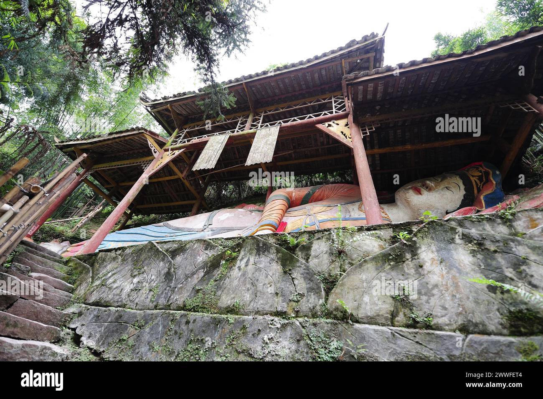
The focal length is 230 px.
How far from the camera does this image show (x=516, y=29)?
26.0 ft

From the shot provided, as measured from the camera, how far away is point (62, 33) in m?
3.19

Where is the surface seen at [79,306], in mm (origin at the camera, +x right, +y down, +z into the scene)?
(-2368, 1317, 2799)

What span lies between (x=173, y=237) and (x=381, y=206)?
5287 millimetres

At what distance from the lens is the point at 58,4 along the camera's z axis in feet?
9.66

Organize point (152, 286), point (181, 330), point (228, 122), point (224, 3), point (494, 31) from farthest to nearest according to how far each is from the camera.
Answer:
point (494, 31)
point (228, 122)
point (224, 3)
point (152, 286)
point (181, 330)

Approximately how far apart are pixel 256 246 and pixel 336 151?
18.6 ft

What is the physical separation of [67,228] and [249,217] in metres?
8.51

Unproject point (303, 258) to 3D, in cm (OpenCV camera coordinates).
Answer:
(32, 60, 230)

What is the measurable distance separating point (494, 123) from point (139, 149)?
9311mm

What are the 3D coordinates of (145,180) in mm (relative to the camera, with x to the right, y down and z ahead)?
(-3403, -510, 6137)

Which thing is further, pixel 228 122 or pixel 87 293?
pixel 228 122

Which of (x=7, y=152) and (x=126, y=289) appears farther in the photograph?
(x=7, y=152)

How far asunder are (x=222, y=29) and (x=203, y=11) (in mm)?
384

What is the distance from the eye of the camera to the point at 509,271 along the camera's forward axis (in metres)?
1.62

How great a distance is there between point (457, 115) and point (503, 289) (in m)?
4.31

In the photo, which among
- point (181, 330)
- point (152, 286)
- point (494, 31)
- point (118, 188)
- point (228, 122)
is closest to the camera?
point (181, 330)

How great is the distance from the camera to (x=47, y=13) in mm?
3393

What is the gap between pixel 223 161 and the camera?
8.35 meters

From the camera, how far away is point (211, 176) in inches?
356

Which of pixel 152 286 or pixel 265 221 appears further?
pixel 265 221

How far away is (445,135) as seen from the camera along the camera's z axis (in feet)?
17.1

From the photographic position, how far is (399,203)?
17.7 ft
